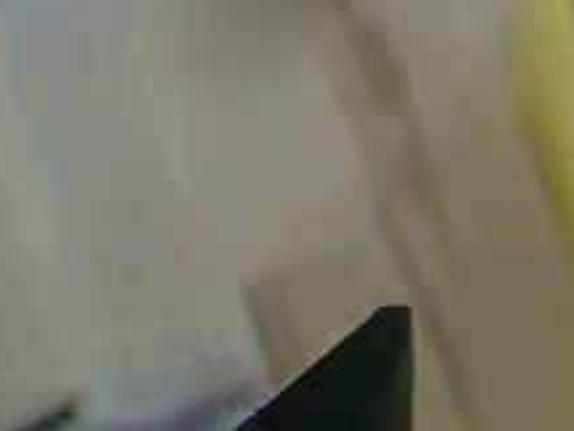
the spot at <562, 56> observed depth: 23.7 centimeters
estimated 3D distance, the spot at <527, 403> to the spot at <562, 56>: 9.8 centimeters
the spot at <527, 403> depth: 23.2 centimeters
